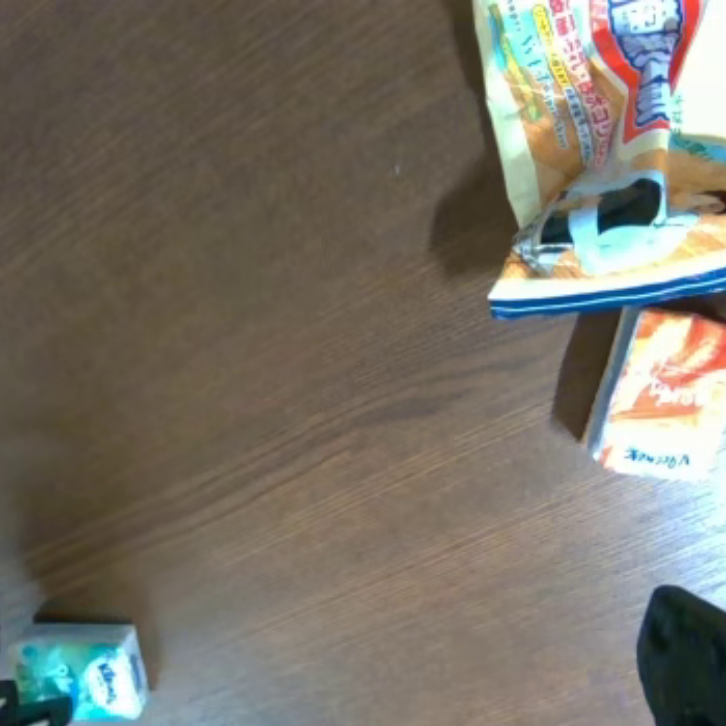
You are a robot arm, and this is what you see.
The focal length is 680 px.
Starting at the small orange sachet in the picture, would you move down or up to reach the yellow snack bag seen at (660,214)? Return JSON.
Answer:
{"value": "up"}
As seen from the wrist camera, should the yellow snack bag seen at (660,214) be pushed left or right so that it lines up with the gripper? Return JSON.
Answer:
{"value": "left"}
Looking at this wrist camera image, in which direction, left or right, would the small orange sachet have to be shifted to sit in line with the gripper? Return JSON.
Answer:
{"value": "left"}
